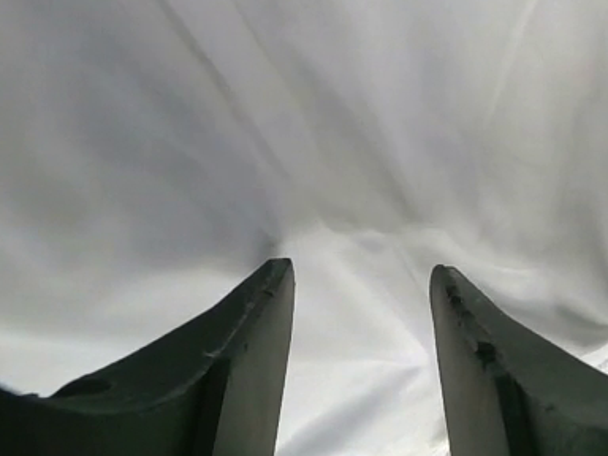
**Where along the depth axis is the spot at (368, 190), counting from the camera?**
15.2 centimeters.

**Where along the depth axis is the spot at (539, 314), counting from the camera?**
22.4 centimeters.

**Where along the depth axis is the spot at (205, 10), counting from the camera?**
10.6 centimeters.

